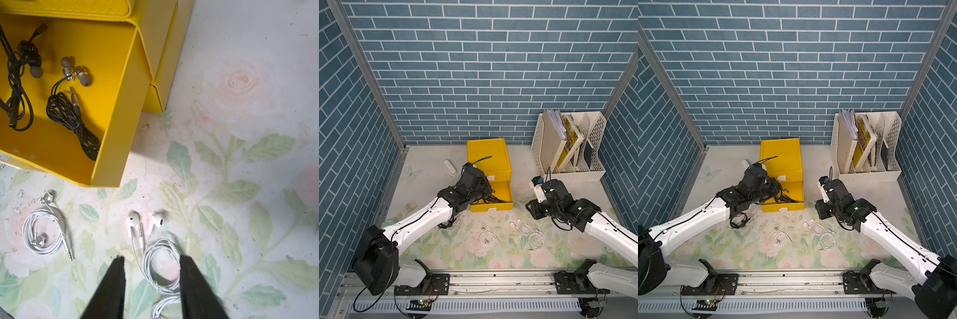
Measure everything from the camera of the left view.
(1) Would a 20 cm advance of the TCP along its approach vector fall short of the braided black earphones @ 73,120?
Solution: no
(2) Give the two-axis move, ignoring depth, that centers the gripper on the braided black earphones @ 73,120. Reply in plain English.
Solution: Pointing the fingers straight at the braided black earphones @ 73,120 calls for a shift of 8 cm left and 3 cm up.
